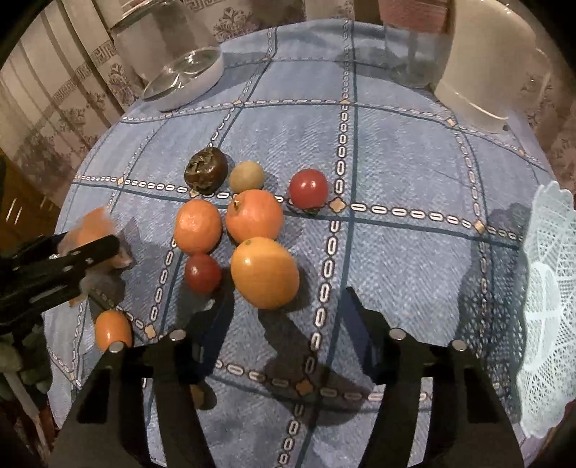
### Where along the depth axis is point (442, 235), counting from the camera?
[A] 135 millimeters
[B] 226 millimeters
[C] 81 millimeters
[A]

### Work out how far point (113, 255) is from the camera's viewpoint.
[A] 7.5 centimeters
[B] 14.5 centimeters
[B]

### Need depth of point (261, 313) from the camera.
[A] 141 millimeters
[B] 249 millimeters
[A]

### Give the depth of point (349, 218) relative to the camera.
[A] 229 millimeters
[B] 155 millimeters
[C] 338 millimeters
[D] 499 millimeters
[B]

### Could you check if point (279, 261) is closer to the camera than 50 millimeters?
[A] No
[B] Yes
[A]

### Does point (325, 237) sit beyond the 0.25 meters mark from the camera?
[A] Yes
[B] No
[B]

